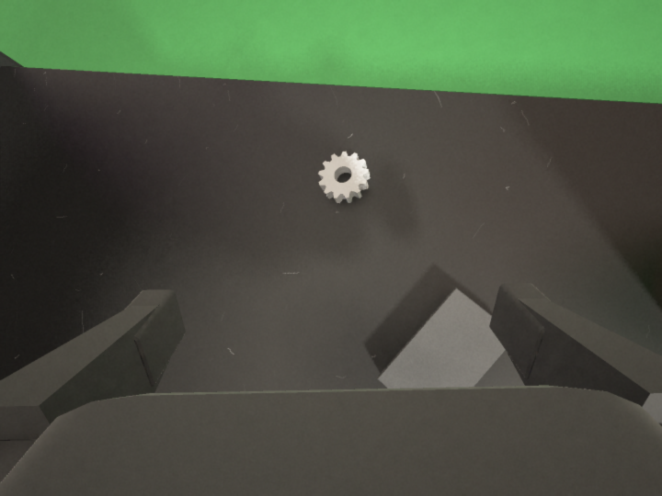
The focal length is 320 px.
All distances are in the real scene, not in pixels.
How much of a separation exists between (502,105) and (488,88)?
1109mm

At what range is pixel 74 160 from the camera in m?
0.233

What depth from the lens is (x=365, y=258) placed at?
0.539ft

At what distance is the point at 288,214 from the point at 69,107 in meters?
0.213

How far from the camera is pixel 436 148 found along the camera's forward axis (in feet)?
0.555

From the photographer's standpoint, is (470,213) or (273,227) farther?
(273,227)

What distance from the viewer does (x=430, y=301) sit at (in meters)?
0.152

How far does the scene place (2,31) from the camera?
6.095ft

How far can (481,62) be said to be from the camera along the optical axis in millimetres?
1097

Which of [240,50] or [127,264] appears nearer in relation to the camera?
[127,264]

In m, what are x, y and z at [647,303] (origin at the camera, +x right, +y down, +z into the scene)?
(0.132, 0.023, 0.132)

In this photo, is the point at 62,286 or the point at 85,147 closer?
the point at 62,286

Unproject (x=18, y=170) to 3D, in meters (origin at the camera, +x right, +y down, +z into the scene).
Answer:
(-0.242, -0.060, 0.245)

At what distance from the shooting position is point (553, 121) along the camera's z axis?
0.158 metres

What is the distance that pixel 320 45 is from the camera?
50.40 inches

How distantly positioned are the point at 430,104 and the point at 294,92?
3.32 inches

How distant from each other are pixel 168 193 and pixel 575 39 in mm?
1393

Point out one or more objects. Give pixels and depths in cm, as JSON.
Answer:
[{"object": "block", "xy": [446, 348], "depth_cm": 13.2}, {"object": "gear", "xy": [339, 169], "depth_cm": 17.4}]
